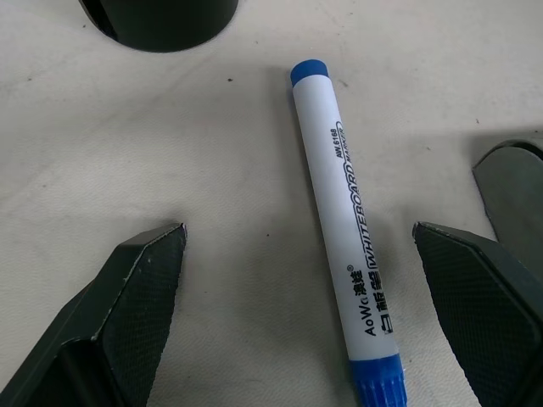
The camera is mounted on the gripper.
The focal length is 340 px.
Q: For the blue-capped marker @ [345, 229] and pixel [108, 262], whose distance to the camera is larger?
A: The blue-capped marker @ [345, 229]
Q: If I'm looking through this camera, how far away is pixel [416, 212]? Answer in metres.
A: 0.116 m
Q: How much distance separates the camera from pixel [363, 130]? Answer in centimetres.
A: 12.6 cm
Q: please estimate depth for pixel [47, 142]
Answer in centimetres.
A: 11.2 cm
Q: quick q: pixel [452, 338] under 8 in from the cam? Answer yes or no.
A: Yes
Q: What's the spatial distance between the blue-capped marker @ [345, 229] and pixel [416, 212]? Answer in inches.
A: 1.4 in
